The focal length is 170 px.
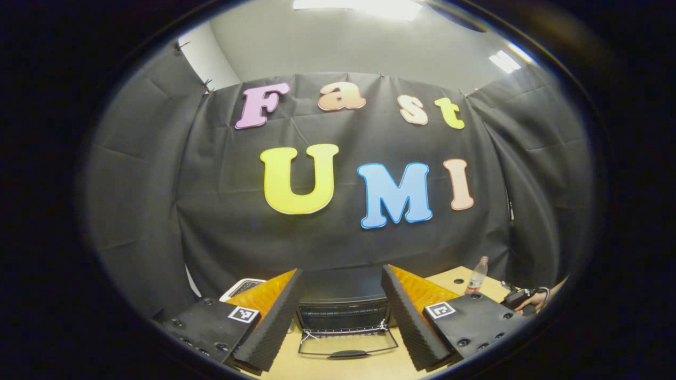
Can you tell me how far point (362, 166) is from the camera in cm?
76.4

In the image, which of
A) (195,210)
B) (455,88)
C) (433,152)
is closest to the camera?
(195,210)

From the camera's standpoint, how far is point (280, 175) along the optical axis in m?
0.719

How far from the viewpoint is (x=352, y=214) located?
723 mm

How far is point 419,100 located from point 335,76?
580 mm

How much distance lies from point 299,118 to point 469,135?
112.1 cm

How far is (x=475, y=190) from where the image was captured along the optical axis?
2.591ft

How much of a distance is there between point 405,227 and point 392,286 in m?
0.690

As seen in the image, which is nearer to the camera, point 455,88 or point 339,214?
point 339,214

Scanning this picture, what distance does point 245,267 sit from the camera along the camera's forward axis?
2.145ft

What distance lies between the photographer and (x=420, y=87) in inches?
35.90

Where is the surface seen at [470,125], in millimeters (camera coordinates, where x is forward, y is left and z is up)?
(895, -987, 559)

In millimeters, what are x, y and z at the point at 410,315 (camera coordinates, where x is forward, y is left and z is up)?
(59, -37, -73)

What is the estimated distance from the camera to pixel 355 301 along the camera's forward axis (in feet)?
1.170

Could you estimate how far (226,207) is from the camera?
0.665m

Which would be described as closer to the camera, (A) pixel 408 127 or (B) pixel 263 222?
(B) pixel 263 222

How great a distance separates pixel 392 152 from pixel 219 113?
3.347 ft
